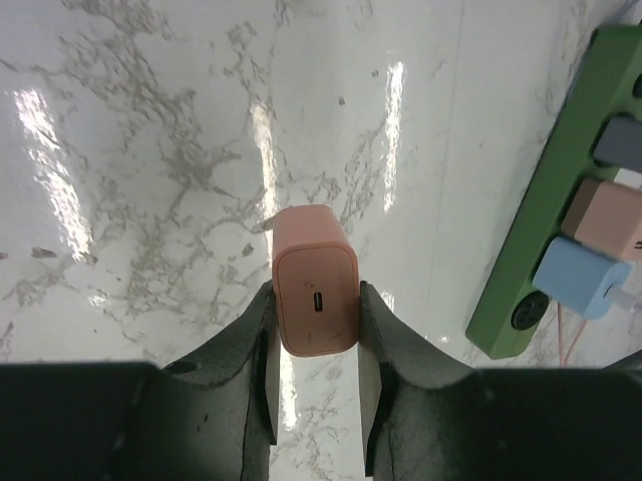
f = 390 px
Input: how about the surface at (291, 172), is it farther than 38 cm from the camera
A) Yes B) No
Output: B)
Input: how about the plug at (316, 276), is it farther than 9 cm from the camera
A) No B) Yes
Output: B)
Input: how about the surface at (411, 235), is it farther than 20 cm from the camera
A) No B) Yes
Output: B)
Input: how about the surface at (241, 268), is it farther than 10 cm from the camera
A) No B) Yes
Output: B)
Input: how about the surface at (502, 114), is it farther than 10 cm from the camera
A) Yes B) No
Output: A)
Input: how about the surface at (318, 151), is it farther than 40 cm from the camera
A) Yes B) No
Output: B)
